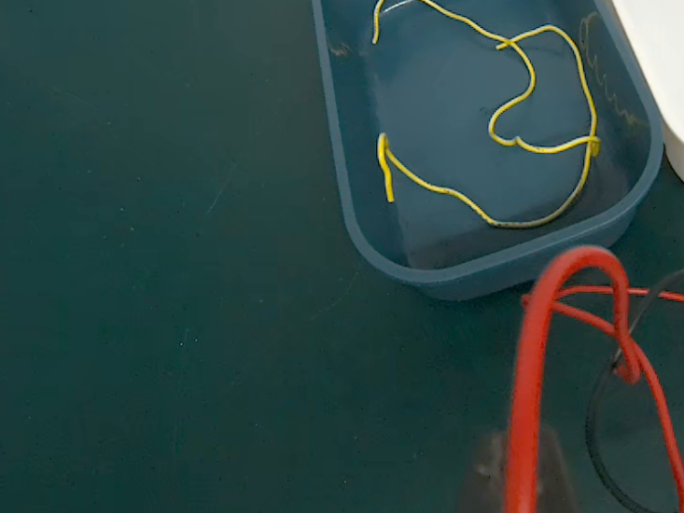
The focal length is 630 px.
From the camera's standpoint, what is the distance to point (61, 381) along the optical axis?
43.4 centimetres

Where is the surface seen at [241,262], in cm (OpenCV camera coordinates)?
(-5.6, -0.1, 41.9)

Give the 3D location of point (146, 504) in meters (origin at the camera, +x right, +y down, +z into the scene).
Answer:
(-0.090, 0.111, 0.386)

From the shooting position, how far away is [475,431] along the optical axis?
1.086 ft

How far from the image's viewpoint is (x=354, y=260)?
391 millimetres

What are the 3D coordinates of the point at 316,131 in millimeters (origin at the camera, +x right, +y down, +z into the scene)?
(-15, -80, 437)

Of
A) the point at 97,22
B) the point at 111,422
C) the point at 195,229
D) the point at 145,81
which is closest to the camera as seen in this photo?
the point at 111,422

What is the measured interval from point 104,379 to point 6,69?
0.286m

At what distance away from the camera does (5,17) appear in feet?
1.978

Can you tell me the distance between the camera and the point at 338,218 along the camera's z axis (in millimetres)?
405

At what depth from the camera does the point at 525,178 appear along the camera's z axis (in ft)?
1.185

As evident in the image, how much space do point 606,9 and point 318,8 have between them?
0.176m

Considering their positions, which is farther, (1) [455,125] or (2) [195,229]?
(2) [195,229]

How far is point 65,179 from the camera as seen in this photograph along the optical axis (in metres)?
0.499

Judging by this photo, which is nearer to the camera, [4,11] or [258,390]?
[258,390]

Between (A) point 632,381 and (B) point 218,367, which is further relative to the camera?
(B) point 218,367

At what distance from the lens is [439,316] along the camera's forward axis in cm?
35.8

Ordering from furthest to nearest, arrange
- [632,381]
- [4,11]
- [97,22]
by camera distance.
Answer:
[4,11] > [97,22] > [632,381]

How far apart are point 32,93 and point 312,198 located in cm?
26.6

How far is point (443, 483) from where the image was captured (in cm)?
32.9

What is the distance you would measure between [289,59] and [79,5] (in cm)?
21.8

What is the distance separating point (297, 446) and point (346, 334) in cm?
5.6

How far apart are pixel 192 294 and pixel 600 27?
0.284 meters
